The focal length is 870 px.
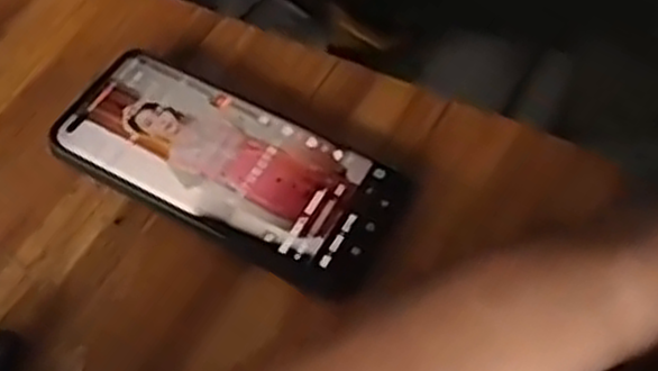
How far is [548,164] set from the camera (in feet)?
1.463

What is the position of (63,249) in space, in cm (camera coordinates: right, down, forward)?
(-12.2, 2.9, 39.1)

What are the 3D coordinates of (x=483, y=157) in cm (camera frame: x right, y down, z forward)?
(7.6, -1.4, 44.3)

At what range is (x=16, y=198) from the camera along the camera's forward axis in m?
0.404

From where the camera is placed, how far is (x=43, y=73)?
1.491 feet

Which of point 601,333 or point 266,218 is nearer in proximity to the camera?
point 601,333

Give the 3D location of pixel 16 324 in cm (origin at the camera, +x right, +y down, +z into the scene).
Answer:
(-13.6, 6.1, 37.0)

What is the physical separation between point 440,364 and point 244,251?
0.118m

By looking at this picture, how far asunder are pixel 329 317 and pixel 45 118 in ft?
0.602

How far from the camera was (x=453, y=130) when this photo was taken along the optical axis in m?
0.450

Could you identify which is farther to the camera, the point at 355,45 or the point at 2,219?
the point at 355,45

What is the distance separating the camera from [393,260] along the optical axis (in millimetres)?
393

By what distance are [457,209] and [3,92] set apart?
24.1 centimetres

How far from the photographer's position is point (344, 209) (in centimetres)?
40.3

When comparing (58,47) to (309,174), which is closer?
(309,174)

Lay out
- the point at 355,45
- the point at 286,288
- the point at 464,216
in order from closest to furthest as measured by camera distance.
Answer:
the point at 286,288 → the point at 464,216 → the point at 355,45

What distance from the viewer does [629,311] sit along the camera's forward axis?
0.302 m

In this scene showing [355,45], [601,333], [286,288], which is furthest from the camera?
[355,45]

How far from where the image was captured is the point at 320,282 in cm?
38.0

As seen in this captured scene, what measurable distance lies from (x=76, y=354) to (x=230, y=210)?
9.2cm

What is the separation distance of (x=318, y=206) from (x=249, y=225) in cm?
3.3

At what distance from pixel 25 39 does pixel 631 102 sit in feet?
2.891

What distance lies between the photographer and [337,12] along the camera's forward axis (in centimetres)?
134.6
